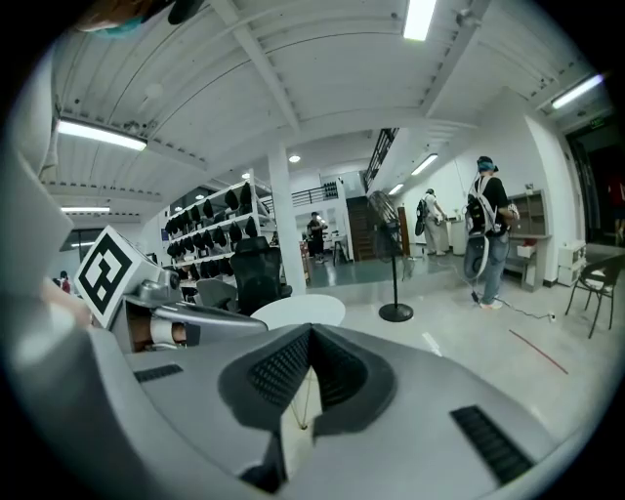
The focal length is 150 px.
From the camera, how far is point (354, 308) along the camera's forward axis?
1.902 metres

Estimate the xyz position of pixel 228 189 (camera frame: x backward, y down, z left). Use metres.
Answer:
(-1.618, -0.770, 1.102)

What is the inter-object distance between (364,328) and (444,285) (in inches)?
58.84

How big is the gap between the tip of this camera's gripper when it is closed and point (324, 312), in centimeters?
60.6

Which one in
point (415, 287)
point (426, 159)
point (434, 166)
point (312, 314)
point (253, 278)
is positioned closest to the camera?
point (312, 314)

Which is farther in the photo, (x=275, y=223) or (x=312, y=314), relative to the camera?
(x=275, y=223)

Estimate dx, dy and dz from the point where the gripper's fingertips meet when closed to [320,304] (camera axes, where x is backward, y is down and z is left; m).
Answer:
(-0.657, 0.233, -0.035)

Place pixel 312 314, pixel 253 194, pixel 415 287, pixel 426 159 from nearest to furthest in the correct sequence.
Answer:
pixel 312 314 → pixel 253 194 → pixel 415 287 → pixel 426 159

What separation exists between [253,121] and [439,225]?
4.213 m

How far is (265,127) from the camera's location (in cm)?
182.6

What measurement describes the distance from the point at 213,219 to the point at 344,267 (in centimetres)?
271.1

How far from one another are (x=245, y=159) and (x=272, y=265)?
6.551 ft

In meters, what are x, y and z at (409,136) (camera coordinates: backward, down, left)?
(-2.258, -2.362, -1.932)

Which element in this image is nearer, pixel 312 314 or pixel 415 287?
pixel 312 314

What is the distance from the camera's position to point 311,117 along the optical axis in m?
1.795

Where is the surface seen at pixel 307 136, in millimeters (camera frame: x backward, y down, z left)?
(-1900, -1743, 128)

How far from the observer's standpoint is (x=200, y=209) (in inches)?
71.06

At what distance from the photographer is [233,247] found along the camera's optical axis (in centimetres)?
188.2

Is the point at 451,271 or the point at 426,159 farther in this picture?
the point at 426,159

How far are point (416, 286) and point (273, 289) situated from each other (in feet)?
6.298

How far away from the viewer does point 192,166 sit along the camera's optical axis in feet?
6.325

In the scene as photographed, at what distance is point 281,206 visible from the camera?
6.719ft

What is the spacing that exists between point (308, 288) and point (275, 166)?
6.329ft

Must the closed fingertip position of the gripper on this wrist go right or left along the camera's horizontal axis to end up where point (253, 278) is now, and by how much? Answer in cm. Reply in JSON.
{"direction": "left", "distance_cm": 59.0}

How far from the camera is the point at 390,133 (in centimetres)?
319.7

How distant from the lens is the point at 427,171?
11.194 feet

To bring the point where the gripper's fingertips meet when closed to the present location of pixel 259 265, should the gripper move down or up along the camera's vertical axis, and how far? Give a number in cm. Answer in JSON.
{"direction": "down", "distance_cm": 8.3}
